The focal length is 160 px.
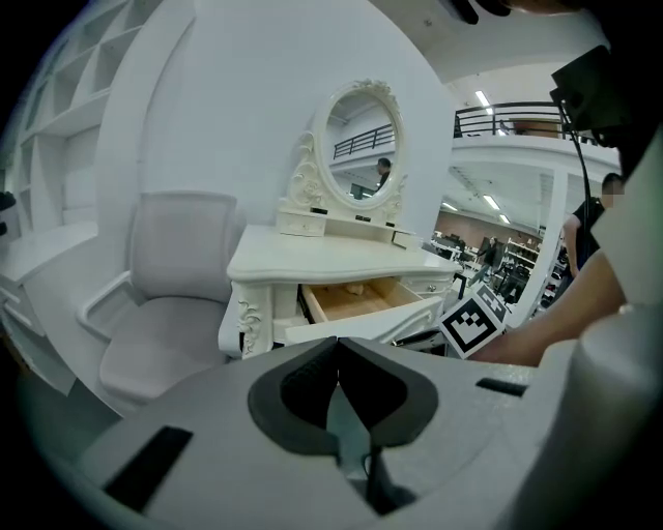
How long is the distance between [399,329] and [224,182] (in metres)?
0.776

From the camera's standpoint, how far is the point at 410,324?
296 millimetres

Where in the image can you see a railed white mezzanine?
(518, 148)

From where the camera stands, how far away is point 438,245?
554.5 centimetres

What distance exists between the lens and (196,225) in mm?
488

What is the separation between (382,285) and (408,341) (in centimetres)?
28.1

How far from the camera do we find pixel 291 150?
0.579 m

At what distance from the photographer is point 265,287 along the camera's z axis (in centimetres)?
30.6

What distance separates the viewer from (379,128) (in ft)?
2.199

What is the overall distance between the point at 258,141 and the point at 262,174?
0.474 feet

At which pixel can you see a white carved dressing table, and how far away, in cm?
(311,257), 38.5 cm

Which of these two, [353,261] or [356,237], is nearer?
[353,261]

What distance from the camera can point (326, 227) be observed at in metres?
0.692

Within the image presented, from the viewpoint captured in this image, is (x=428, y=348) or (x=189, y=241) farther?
(x=189, y=241)

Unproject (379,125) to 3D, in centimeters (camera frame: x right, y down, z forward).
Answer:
(24.7, -73.4, 66.0)

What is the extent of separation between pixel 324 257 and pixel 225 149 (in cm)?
61.3

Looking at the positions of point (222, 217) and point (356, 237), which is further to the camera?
point (356, 237)

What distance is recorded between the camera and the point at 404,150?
0.739 m

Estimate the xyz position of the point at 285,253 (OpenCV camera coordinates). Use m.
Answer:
(-0.120, -0.023, 0.379)
